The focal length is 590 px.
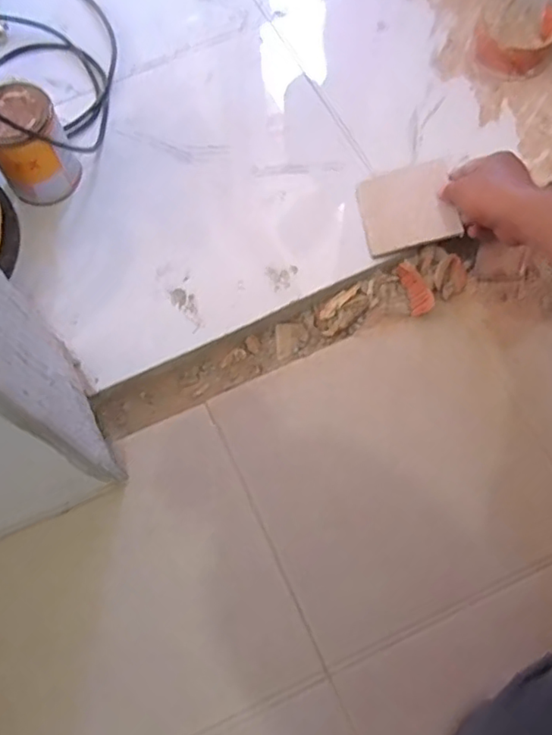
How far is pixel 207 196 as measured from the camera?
28.10 inches

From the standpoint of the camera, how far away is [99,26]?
2.673 ft

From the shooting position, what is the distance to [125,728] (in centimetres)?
55.2

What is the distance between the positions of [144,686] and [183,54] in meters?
0.76

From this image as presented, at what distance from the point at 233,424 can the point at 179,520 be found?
0.374 feet

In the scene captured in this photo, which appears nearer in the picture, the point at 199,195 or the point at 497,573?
the point at 497,573

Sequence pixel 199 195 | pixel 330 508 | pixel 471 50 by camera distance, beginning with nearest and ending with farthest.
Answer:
pixel 330 508 < pixel 199 195 < pixel 471 50

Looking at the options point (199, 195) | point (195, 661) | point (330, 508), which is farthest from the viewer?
point (199, 195)

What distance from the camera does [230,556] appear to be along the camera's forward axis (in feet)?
1.93

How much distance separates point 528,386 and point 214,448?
0.35m

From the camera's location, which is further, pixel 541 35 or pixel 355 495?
pixel 541 35

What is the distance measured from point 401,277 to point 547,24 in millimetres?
397

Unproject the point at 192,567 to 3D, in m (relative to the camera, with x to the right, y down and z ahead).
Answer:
(-0.083, 0.198, 0.584)

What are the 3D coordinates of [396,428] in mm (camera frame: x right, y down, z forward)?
(129, 66, 640)

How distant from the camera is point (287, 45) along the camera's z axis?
80.8cm

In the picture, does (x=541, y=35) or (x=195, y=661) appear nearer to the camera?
(x=195, y=661)

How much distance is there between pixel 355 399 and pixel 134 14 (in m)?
0.61

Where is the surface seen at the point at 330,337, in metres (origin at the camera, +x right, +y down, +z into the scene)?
(0.061, -0.033, 0.669)

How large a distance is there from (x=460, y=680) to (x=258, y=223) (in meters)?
0.52

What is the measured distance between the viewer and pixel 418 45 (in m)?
0.80

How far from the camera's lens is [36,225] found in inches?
27.58

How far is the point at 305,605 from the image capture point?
580mm

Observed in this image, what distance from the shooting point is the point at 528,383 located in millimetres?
653
